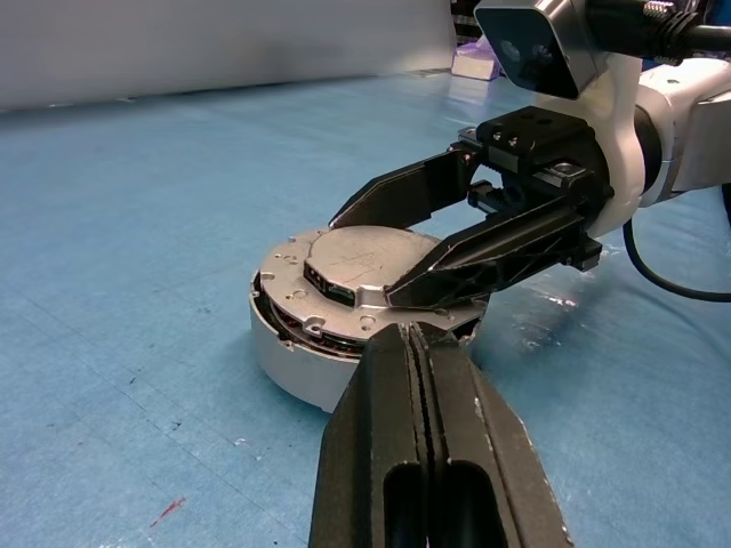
Input: Please estimate how far the housing wall at 291,367 lies from pixel 556,392.
Output: 11.1 cm
Input: distance camera the housing wall at 291,367
Output: 14.7 cm
Input: Work out how far pixel 322,405 is from pixel 155,218.
Output: 18.4 cm
Input: What's the extra depth of pixel 450,29 beyond pixel 586,192?
Output: 84.9 cm
Input: Please verify whether the lens is less than 7 cm from pixel 657,90. Write 1 for yes and 0 for no.
Output: 0
Input: What's the camera-distance offset of pixel 155,218 beyond pixel 271,508?
Output: 13.9 cm
